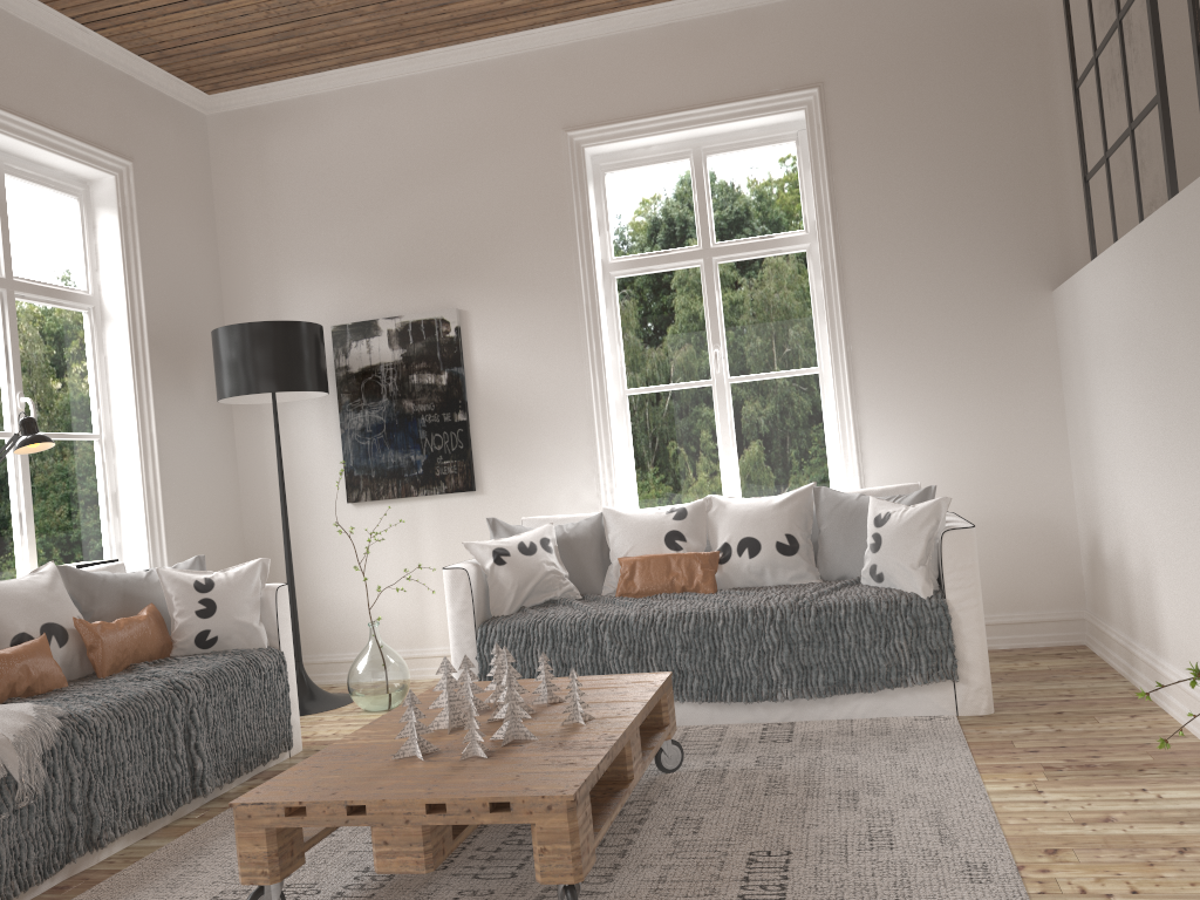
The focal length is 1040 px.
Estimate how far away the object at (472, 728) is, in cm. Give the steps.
Edges: (471, 704), (473, 757)
Real size ≈ 12.6 cm
Size in the image = √((473 - 471)² + (757 - 704)²) = 53 px
Depth = focal length · real size / size in the image = 1040 · 12.6 / 53 = 247.2 cm
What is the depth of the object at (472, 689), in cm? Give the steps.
Edges: (466, 654), (489, 712)
Real size ≈ 17.5 cm
Size in the image = √((489 - 466)² + (712 - 654)²) = 62 px
Depth = focal length · real size / size in the image = 1040 · 17.5 / 62 = 293.5 cm
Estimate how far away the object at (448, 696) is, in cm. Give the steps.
Edges: (447, 658), (440, 729)
Real size ≈ 19.1 cm
Size in the image = √((447 - 440)² + (729 - 658)²) = 71 px
Depth = focal length · real size / size in the image = 1040 · 19.1 / 71 = 279.8 cm
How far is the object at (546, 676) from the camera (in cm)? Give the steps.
Edges: (541, 652), (560, 702)
Real size ≈ 15.2 cm
Size in the image = √((560 - 541)² + (702 - 652)²) = 53 px
Depth = focal length · real size / size in the image = 1040 · 15.2 / 53 = 298.3 cm
